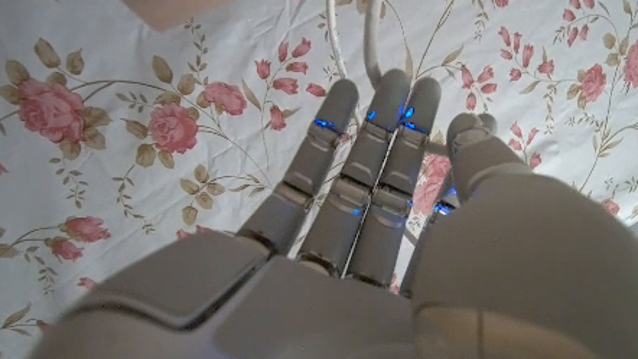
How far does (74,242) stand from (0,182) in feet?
0.262

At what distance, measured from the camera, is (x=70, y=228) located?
1.278ft

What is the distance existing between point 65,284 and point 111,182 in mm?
122

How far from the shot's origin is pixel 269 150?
40.1 cm

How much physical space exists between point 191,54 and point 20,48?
14.3 centimetres

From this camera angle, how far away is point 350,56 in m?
0.393

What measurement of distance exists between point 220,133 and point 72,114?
0.444ft

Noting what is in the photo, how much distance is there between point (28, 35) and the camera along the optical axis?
0.355m

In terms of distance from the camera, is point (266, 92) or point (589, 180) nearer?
point (266, 92)

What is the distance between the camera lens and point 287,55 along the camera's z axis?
0.385 meters

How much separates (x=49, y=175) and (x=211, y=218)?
0.155 m

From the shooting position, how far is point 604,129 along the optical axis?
1.482ft

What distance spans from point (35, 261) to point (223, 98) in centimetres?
25.6

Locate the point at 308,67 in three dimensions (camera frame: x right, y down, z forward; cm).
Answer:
(-0.9, -12.0, 38.9)

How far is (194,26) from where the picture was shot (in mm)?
370

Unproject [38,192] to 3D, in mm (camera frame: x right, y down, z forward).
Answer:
(-282, 15, 379)

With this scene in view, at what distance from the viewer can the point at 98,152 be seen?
0.380m

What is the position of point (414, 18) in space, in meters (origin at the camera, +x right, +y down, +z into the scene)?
(0.120, -0.182, 0.393)

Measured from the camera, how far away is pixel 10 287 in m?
0.392

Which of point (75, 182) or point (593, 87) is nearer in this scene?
point (75, 182)

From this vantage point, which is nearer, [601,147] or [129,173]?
[129,173]
